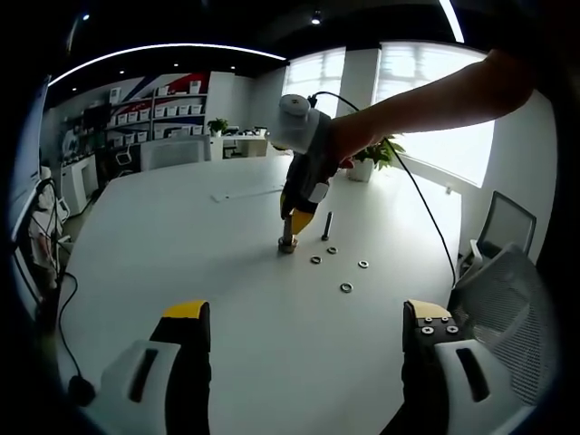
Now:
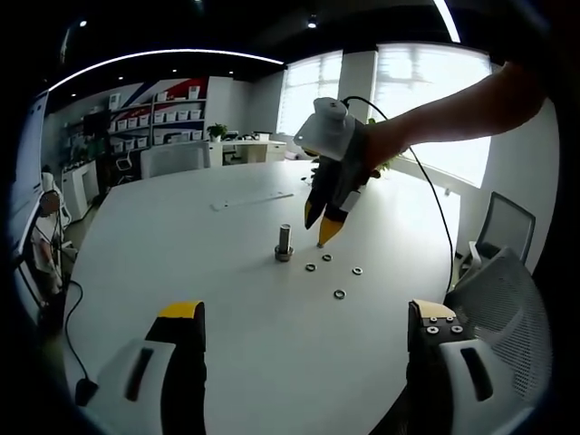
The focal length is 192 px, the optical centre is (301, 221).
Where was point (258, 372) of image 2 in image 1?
[262, 370]
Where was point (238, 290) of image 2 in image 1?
[240, 283]
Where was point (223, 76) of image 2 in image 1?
[225, 71]
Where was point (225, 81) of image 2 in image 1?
[226, 76]
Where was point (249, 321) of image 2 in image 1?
[252, 315]
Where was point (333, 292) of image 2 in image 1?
[340, 285]
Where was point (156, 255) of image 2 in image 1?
[154, 246]
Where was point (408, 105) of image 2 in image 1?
hidden
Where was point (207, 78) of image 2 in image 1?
[209, 73]
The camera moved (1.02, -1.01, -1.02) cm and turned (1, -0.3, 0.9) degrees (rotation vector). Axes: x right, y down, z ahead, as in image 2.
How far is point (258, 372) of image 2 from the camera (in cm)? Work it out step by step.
In image 1: (262, 370)
Lens distortion: too large to triangulate
Estimated depth ≈ 16.4 cm
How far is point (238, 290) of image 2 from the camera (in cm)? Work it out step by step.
In image 1: (240, 283)
Lens distortion: too large to triangulate
Estimated depth ≈ 27.7 cm
